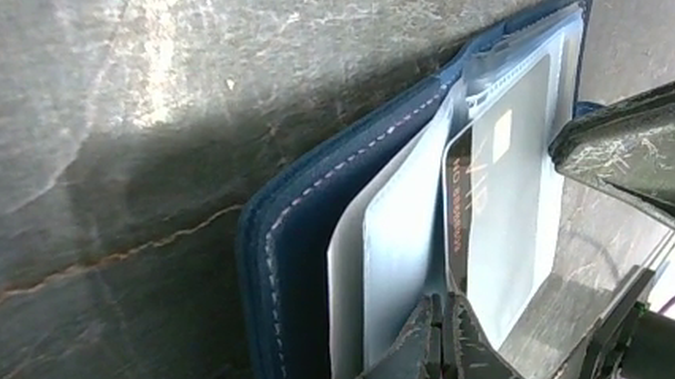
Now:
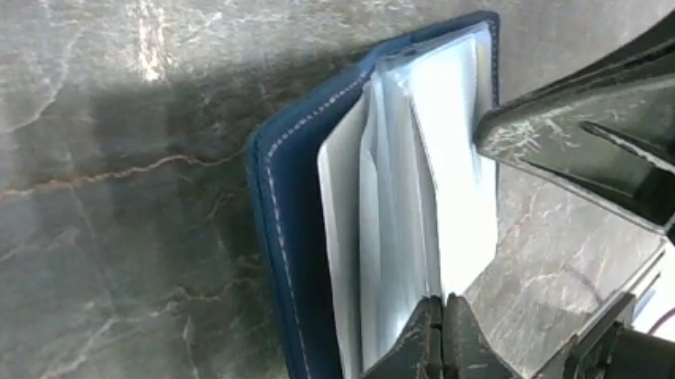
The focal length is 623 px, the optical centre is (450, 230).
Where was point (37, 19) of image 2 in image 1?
[52, 45]
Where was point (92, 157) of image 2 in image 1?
[125, 227]
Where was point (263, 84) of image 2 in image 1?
[340, 101]
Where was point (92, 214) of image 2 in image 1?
[124, 300]
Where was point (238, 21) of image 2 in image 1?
[318, 22]
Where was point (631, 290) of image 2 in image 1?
[650, 266]
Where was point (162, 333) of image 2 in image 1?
out of view
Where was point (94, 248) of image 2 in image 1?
[125, 341]
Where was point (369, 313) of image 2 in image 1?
hidden
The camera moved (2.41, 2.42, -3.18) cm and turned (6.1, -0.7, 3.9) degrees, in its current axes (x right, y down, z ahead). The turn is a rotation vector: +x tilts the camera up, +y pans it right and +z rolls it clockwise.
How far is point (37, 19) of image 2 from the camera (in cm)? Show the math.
Match in image 1: (52, 45)
Lens distortion: small
Corrected for the turn = (52, 45) rotated by (-6.1, 0.7, -3.9) degrees = (63, 142)
Disparity in y = 142 - 19 = 123 px
Pixels from centre = 142 - 230 = -88 px
Depth = (focal length * move down - pixels from centre * move ahead) / disparity = (623 * 2.42 - (-88) * (-3.18)) / 123 = (1507.66 - 279.84) / 123 = 1227.82 / 123 = 10.0 cm
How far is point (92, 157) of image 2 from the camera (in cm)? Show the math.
Match in image 1: (125, 227)
Lens distortion: small
Corrected for the turn = (125, 227) rotated by (-6.1, 0.7, -3.9) degrees = (135, 315)
Disparity in y = 315 - 157 = 158 px
Pixels from centre = 315 - 230 = 85 px
Depth = (focal length * move down - pixels from centre * move ahead) / disparity = (623 * 2.42 - 85 * (-3.18)) / 158 = (1507.66 - (-270.3)) / 158 = 1777.96 / 158 = 11.3 cm
